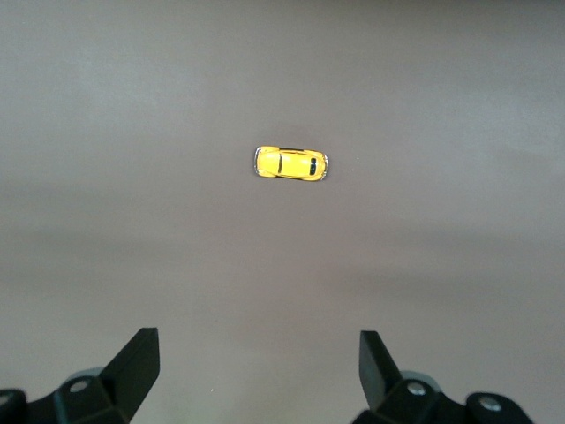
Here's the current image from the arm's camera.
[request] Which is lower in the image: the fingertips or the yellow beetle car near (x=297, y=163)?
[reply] The fingertips are lower in the image.
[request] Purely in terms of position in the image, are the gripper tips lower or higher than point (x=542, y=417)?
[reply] In the image, the gripper tips appear higher than point (x=542, y=417).
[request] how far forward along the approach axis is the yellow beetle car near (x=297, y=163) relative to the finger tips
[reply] The remaining forward travel before the fingers are even with the yellow beetle car near (x=297, y=163) is 35.6 centimetres.
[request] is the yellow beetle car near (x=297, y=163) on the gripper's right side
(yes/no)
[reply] yes
